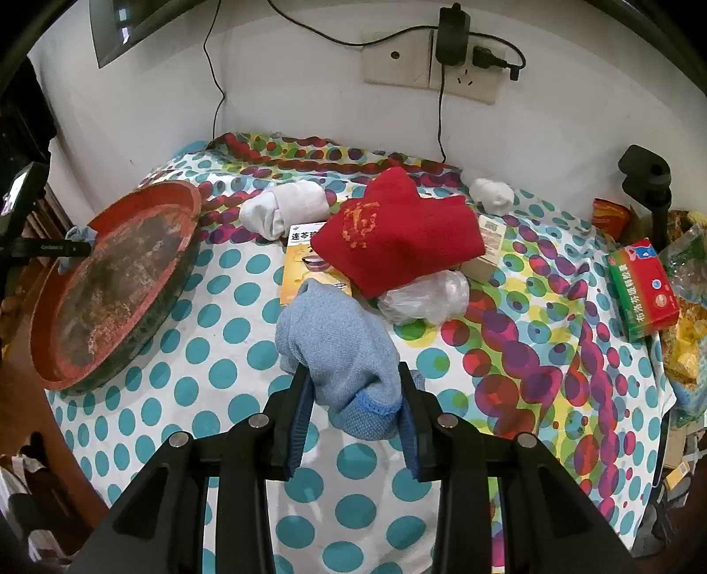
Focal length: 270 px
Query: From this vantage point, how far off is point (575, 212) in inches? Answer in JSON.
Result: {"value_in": 11.4}
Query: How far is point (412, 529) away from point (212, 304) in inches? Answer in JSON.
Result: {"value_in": 9.3}
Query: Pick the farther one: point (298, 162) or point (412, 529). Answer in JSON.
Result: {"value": "point (298, 162)"}
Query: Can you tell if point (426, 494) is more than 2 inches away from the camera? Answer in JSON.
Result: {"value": true}
